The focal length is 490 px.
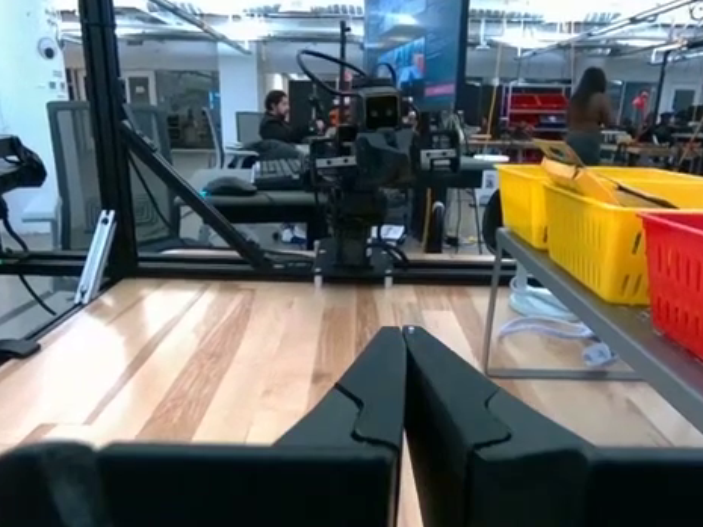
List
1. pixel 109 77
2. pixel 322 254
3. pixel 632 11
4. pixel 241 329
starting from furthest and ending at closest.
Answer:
pixel 632 11, pixel 322 254, pixel 109 77, pixel 241 329

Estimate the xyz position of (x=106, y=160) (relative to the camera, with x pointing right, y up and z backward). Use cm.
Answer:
(-35.9, 15.0, -71.7)

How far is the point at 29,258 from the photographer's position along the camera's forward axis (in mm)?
794

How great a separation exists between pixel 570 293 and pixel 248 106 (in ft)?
14.873

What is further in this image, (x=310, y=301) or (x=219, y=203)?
(x=219, y=203)

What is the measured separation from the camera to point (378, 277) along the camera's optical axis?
770 millimetres

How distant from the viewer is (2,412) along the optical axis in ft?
1.384

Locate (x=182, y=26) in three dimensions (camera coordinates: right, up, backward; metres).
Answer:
(-1.469, 2.059, -4.243)

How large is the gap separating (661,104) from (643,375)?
17.456ft

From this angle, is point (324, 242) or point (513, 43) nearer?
point (324, 242)

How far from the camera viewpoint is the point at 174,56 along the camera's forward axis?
4.281 m

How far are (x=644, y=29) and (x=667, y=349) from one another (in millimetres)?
5412

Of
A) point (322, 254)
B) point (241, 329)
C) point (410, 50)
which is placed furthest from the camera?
point (410, 50)

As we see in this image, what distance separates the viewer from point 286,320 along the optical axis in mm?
631

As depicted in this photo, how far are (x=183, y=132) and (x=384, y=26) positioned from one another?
11.035ft

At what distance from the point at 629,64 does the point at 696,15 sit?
608 mm

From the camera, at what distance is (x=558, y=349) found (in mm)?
564

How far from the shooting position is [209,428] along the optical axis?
0.410 metres

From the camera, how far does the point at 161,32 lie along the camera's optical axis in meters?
4.224

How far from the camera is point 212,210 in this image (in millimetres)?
747

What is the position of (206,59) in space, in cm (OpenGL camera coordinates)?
(-128.5, 180.6, -433.6)

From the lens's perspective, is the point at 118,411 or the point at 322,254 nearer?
the point at 118,411

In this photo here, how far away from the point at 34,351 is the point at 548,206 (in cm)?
53.1
